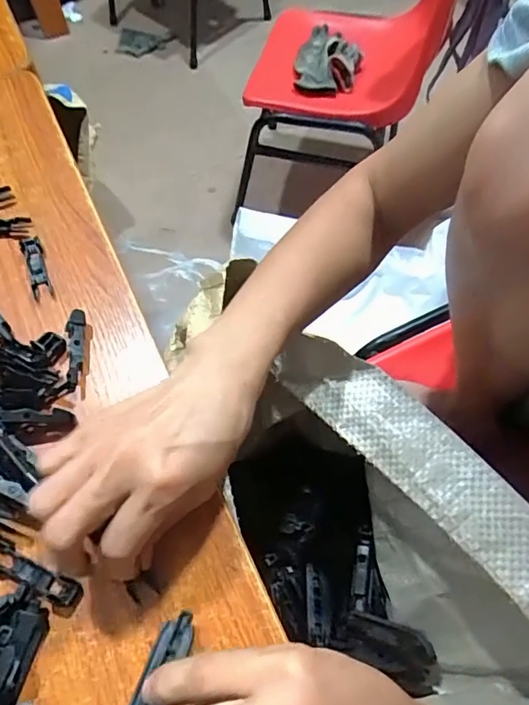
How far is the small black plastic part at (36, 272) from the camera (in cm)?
36.5
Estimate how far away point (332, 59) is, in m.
1.00
